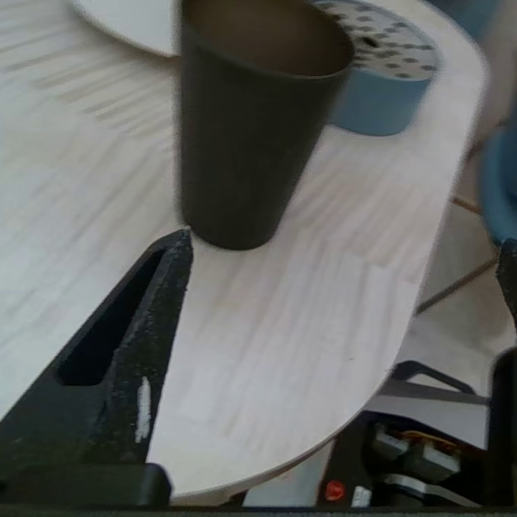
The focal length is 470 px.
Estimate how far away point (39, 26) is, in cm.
36.4
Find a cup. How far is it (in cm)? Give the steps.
Pixel: (266, 47)
Edge pixels: (178, 122), (323, 126)
Size in pixels = √((323 - 178)² + (126 - 122)²) = 145 px
True size ≈ 6.7 cm
Distance = focal length · true size / size in pixels = 470 · 6.7 / 145 = 21.7 cm
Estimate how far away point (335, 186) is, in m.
0.338
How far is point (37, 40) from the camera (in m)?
0.353
